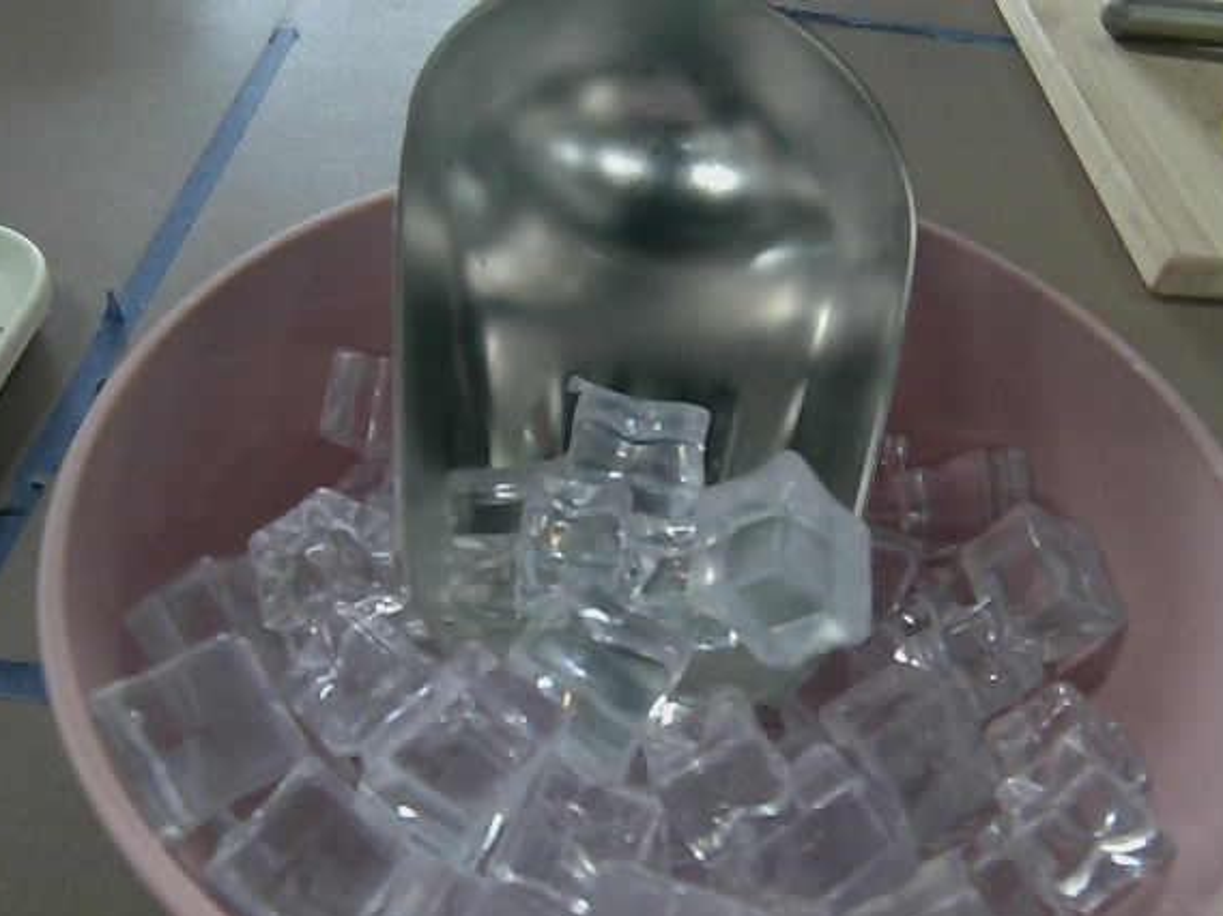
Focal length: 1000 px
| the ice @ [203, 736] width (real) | 2.6 cm |
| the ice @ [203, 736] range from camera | 15.2 cm |
